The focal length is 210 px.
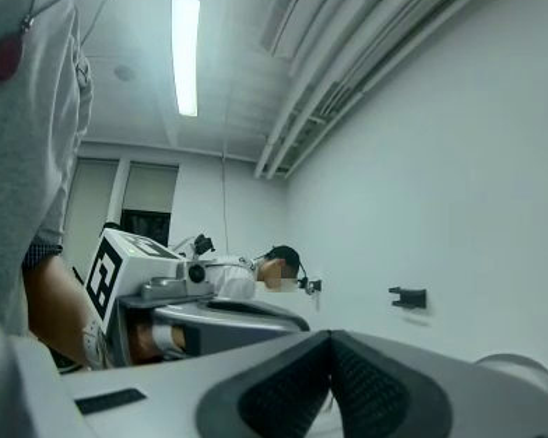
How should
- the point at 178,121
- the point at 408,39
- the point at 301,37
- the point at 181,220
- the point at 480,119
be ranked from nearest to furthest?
the point at 480,119, the point at 408,39, the point at 301,37, the point at 178,121, the point at 181,220

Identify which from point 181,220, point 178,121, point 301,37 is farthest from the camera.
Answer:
point 181,220

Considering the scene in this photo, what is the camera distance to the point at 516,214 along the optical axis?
421 millimetres

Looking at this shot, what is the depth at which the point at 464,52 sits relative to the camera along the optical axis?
23.63 inches

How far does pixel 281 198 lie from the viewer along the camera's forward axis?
317.4cm

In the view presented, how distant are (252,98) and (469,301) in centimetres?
245.2

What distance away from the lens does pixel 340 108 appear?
5.432 ft

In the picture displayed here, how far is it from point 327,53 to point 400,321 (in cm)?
177.1

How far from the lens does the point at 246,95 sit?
81.95 inches

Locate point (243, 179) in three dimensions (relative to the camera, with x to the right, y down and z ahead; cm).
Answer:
(-44.7, -56.8, 314.1)

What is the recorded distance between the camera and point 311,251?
6.998ft

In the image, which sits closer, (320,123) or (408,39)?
(408,39)

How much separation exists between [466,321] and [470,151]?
72.8cm

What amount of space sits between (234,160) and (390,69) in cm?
246.3

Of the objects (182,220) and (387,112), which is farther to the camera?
(182,220)

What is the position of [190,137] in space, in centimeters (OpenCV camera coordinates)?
(-116.5, -108.8, 284.4)

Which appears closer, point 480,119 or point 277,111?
point 480,119

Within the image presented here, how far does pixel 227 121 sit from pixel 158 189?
133.9cm

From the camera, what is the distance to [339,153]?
5.788ft

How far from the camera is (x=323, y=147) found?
210.2 cm

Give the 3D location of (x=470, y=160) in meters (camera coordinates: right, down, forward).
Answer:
(0.797, -0.262, 0.616)

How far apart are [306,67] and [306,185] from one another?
1328mm

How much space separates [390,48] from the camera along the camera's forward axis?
1063 millimetres
